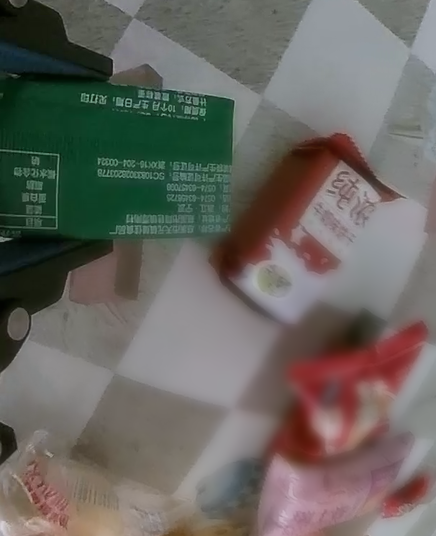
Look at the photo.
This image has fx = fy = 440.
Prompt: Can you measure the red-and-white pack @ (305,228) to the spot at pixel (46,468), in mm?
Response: 155 millimetres

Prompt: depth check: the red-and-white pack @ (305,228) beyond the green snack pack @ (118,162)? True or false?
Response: true

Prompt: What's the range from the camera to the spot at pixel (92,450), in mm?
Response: 195 millimetres

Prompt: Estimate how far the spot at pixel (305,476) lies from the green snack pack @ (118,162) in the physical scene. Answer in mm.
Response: 178 millimetres

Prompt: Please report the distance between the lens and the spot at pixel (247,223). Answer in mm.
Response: 173 millimetres

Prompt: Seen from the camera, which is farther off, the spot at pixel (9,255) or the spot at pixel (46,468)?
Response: the spot at pixel (46,468)

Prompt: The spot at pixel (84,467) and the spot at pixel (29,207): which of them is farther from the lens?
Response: the spot at pixel (84,467)

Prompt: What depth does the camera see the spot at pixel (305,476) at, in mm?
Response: 202 millimetres

